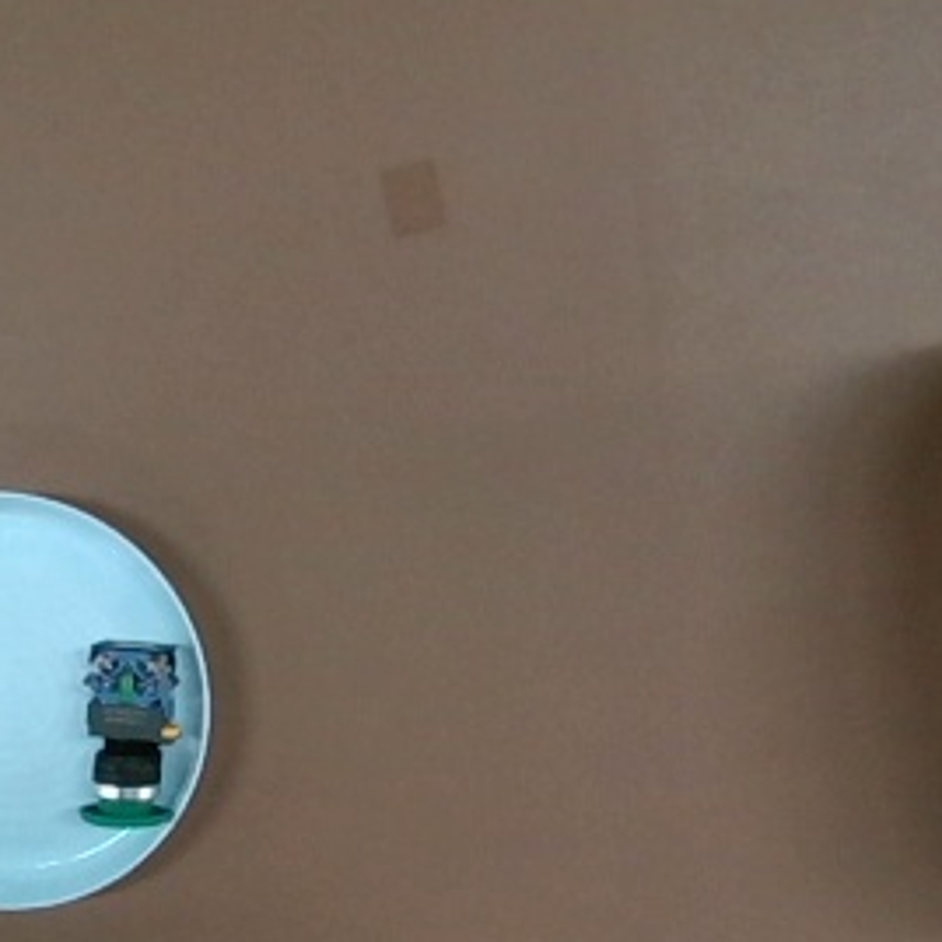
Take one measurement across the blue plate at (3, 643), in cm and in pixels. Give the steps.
Real size ≈ 18.3 cm
Opposite edges: (3, 495), (3, 908)
Size in the image = 908 - 495 = 413 px
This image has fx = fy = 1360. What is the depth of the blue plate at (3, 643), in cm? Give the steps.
Depth = focal length × real size / size in the image = 1360 × 18.3 / 413 = 60.3 cm
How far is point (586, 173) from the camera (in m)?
0.571
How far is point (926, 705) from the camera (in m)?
0.583
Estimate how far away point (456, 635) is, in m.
0.594
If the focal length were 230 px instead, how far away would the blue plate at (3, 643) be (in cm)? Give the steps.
Depth = focal length × real size / size in the image = 230 × 18.3 / 413 = 10.2 cm
